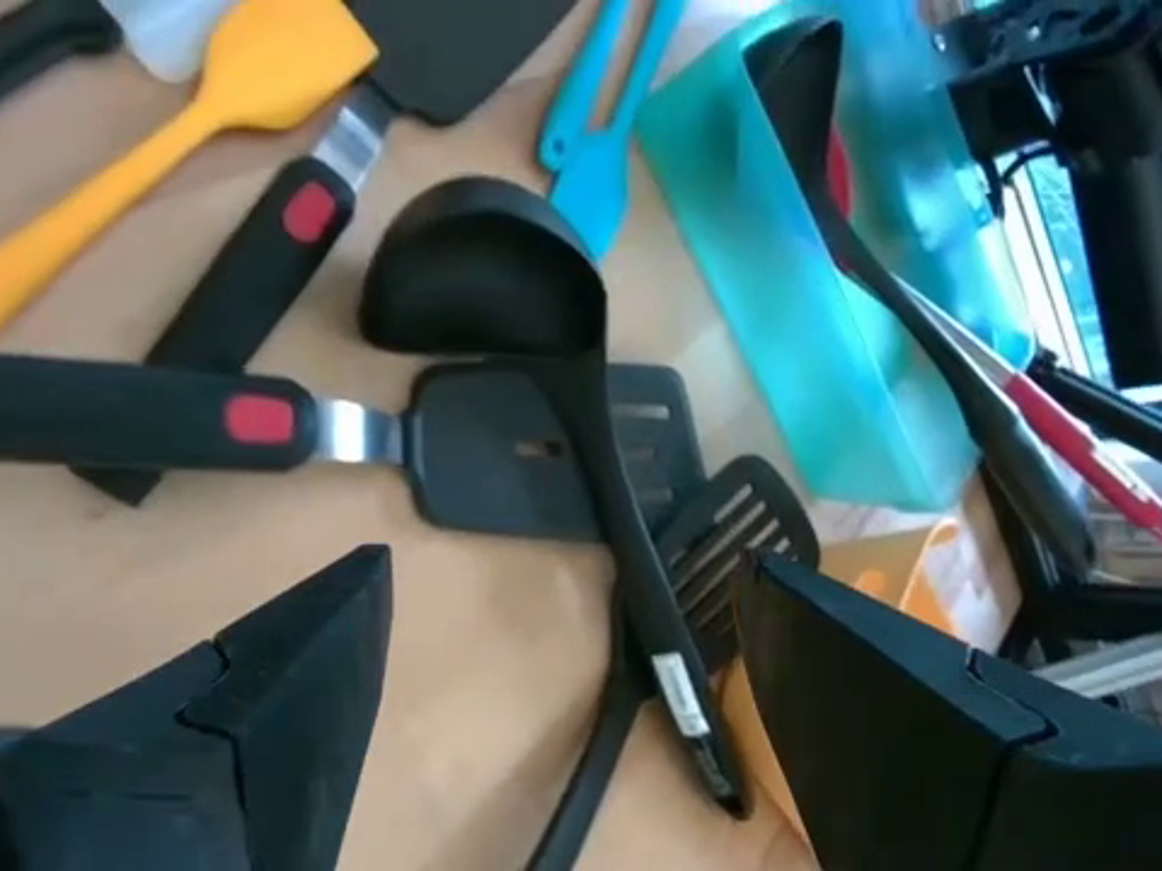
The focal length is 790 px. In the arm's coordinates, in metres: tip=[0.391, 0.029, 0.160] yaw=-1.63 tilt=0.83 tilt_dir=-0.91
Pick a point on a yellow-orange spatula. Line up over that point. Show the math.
Yellow-orange spatula: pixel (170, 146)
Where the gripper would land: (181, 575)
Error right in the picture ~ -0.016 m
Error up in the picture ~ 0.128 m
Picture right, in the arm's axes = (cos(yaw), sin(yaw)) = (cos(-1.63), sin(-1.63)) = (-0.059, -0.998)
Picture up, in the arm's axes = (-sin(yaw), cos(yaw)) = (0.998, -0.059)
Move = error right * picture right + error up * picture up = -0.016 * (-0.059, -0.998) + 0.128 * (0.998, -0.059) = (0.129, 0.008) m
New position = tip + move = (0.391, 0.029) + (0.129, 0.008) = (0.520, 0.037) m
Distance to move = sqrt(0.129**2 + 0.008**2) = 0.129 m
Lined up before moving (within 0.02 m)? 0.129 >= 0.02, so no
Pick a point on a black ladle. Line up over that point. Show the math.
Black ladle: pixel (495, 279)
Where the gripper would land: (181, 575)
Error right in the picture ~ 0.079 m
Error up in the picture ~ 0.097 m
Picture right, in the arm's axes = (cos(yaw), sin(yaw)) = (cos(-1.63), sin(-1.63)) = (-0.059, -0.998)
Picture up, in the arm's axes = (-sin(yaw), cos(yaw)) = (0.998, -0.059)
Move = error right * picture right + error up * picture up = 0.079 * (-0.059, -0.998) + 0.097 * (0.998, -0.059) = (0.092, -0.085) m
New position = tip + move = (0.391, 0.029) + (0.092, -0.085) = (0.483, -0.056) m
Distance to move = sqrt(0.092**2 + (-0.085)**2) = 0.125 m
Lined up before moving (within 0.02 m)? 0.125 >= 0.02, so no
